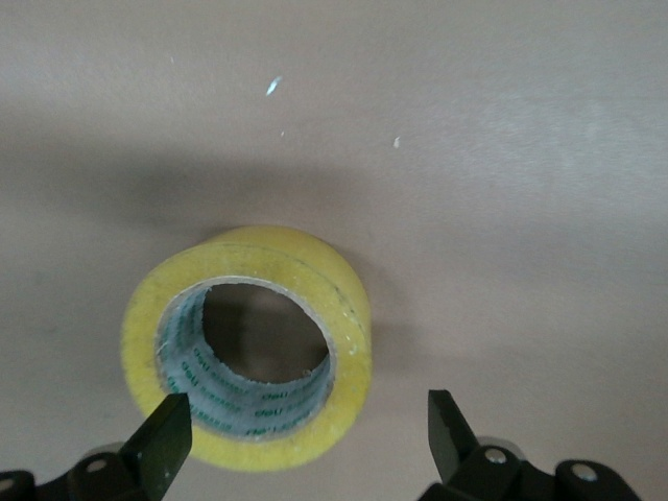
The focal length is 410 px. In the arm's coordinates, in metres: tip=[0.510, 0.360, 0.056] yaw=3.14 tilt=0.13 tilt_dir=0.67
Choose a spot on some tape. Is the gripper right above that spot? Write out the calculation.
Tape: at (252, 425)
Spot straight below the gripper: (324, 347)
Error right in the image ≈ -0.031 m
Error up in the image ≈ -0.024 m
Image right, in the arm's axes = (cos(yaw), sin(yaw)) = (cos(3.14), sin(3.14)) = (-1.000, 0.002)
Image up, in the arm's axes = (-sin(yaw), cos(yaw)) = (-0.002, -1.000)
Move = error right · image right + error up · image up = -0.031 · (-1.000, 0.002) + (-0.024) · (-0.002, -1.000) = (0.031, 0.024) m
Goal = tip + move = (0.510, 0.360) + (0.031, 0.024) = (0.541, 0.384) m
Distance to move = √(0.031² + 0.024²) = 0.039 m
Lined up (within 0.02 m)? 0.039 ≥ 0.02, so no
